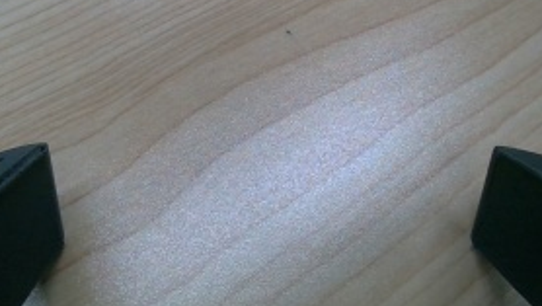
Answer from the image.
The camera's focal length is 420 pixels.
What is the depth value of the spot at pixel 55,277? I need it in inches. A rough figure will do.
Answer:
Approx. 3 inches.
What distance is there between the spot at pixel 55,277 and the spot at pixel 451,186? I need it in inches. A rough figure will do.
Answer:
Approx. 4 inches.
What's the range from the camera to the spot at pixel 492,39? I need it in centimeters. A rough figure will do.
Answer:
Approx. 13 centimeters.
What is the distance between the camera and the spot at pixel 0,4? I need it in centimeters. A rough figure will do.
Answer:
Approx. 12 centimeters.
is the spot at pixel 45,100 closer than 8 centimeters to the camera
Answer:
No.
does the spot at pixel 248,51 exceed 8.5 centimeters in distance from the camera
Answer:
Yes.
